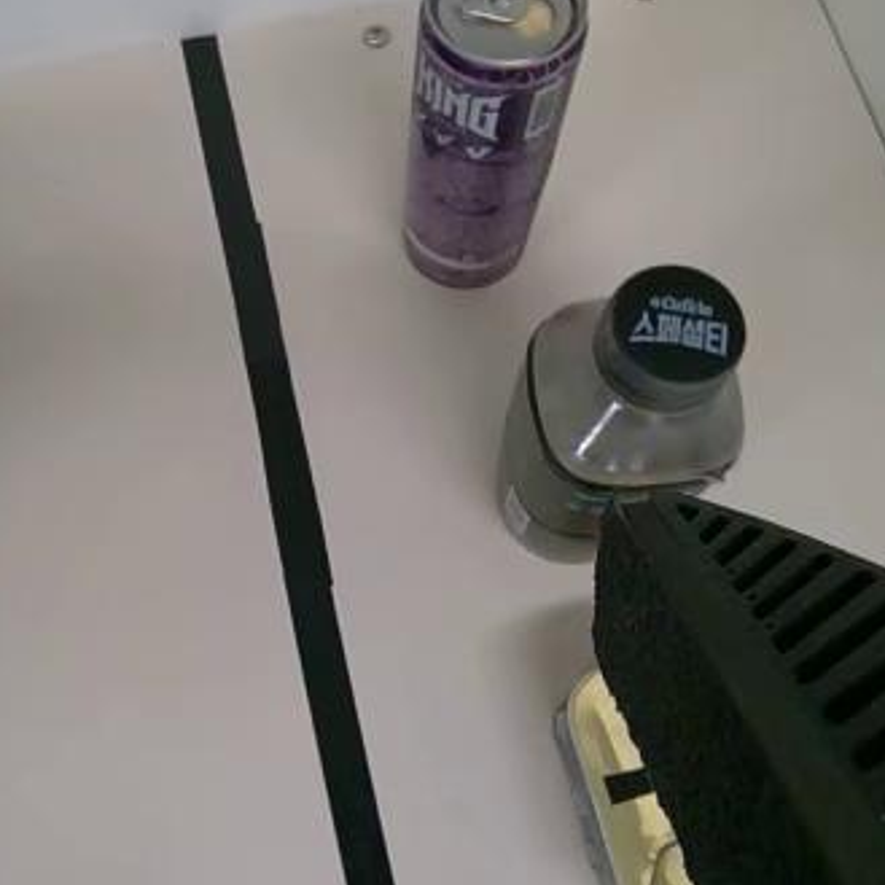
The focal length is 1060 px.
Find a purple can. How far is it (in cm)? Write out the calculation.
Position in the image: (507, 4)
Endpoints: (414, 106), (561, 120)
Span in pixels = √((561 - 414)² + (120 - 106)²) = 148 px
Actual span ≈ 5.3 cm
Distance = focal length × actual span / span in pixels = 1060 × 5.3 / 148 = 38.0 cm
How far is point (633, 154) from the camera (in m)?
0.508
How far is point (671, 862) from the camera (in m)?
0.361
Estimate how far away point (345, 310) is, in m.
0.486
